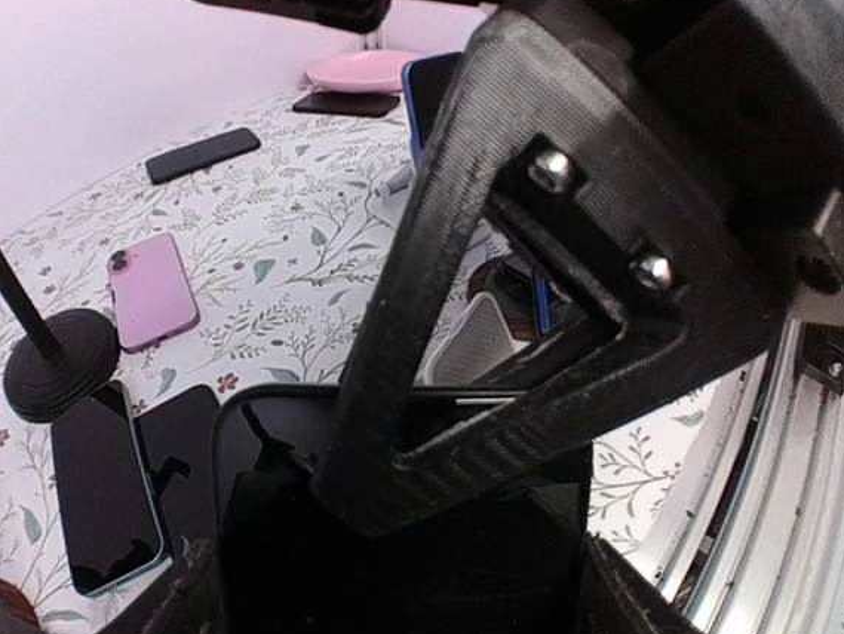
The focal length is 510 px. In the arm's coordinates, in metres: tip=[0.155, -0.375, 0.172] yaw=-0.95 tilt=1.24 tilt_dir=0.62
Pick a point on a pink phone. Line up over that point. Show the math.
Pink phone: at (153, 300)
Where the gripper would land: (398, 570)
Error right in the image: about -0.207 m
Error up in the image: about 0.260 m
Image right, in the arm's axes = (cos(yaw), sin(yaw)) = (cos(-0.95), sin(-0.95)) = (0.582, -0.813)
Image up, in the arm's axes = (-sin(yaw), cos(yaw)) = (0.813, 0.582)
Move = error right * image right + error up * image up = -0.207 * (0.582, -0.813) + 0.260 * (0.813, 0.582) = (0.091, 0.320) m
New position = tip + move = (0.155, -0.375) + (0.091, 0.320) = (0.246, -0.055) m
Length of the move = sqrt(0.091^2 + 0.320^2) = 0.333 m
Already lined up (within 0.02 m)? 0.333 >= 0.02, so no
